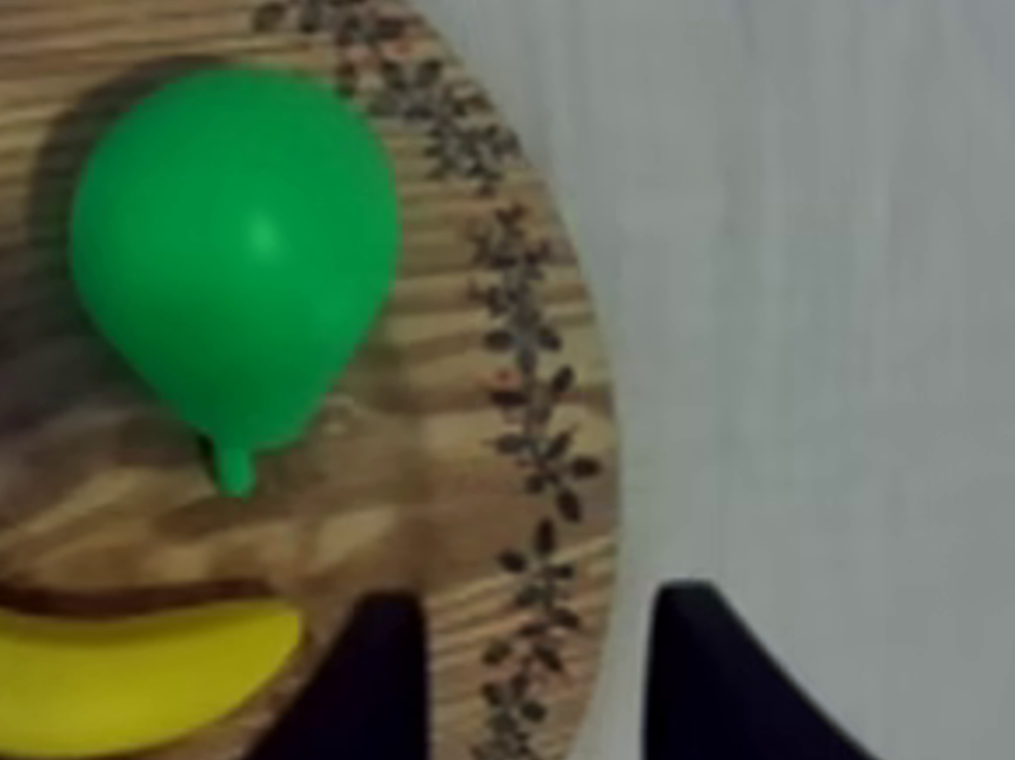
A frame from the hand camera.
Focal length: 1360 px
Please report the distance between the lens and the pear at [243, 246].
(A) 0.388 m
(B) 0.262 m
B
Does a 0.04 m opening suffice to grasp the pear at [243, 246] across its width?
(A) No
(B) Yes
A
